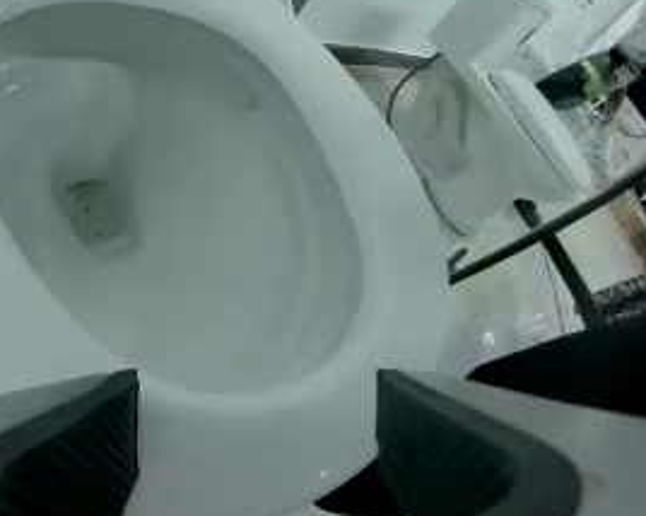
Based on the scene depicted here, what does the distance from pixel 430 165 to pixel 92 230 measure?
3.459 ft

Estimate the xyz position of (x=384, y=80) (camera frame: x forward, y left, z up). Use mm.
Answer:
(1383, -269, 716)

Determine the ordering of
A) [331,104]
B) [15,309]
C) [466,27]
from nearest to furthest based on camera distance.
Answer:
[15,309] < [331,104] < [466,27]

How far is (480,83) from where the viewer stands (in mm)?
897

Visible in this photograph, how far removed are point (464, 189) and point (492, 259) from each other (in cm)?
52.5

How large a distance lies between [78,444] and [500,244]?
4.940 ft

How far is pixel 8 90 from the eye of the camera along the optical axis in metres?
0.225

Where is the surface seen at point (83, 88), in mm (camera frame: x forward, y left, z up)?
(288, 238, 166)

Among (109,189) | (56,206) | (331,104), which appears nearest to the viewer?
(331,104)

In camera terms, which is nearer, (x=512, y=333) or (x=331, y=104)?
(x=331, y=104)

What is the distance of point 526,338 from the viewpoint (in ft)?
4.214

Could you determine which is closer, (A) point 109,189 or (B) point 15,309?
(B) point 15,309

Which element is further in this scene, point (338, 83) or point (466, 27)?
point (466, 27)

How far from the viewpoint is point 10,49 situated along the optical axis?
7.77 inches

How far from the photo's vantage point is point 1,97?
8.71 inches

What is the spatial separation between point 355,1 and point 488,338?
3.784 ft

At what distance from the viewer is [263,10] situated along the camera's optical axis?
0.304m

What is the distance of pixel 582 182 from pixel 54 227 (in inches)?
46.50

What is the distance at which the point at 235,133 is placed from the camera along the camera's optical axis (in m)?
0.361

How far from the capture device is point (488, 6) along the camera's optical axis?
0.801 m

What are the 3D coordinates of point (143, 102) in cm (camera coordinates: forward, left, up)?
(34.4, 19.6, 16.9)

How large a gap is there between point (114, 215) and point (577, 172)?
43.38 inches

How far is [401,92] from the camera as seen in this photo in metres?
1.218
